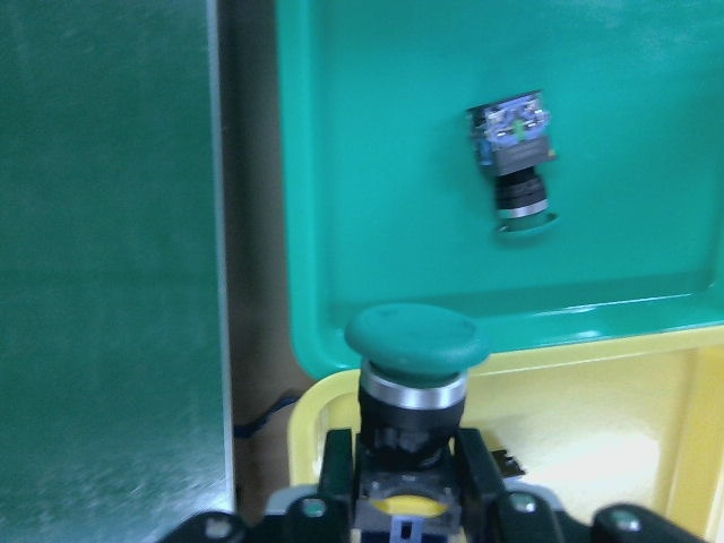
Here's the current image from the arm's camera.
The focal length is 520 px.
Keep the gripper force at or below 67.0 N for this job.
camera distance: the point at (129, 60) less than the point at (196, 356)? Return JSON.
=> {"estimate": true}
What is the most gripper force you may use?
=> You may use at most 67.0 N of gripper force.
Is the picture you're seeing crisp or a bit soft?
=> A bit soft and grainy
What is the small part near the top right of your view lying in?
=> The green tray
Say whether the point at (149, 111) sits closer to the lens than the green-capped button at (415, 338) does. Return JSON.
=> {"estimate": false}
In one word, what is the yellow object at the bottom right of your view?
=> Tray
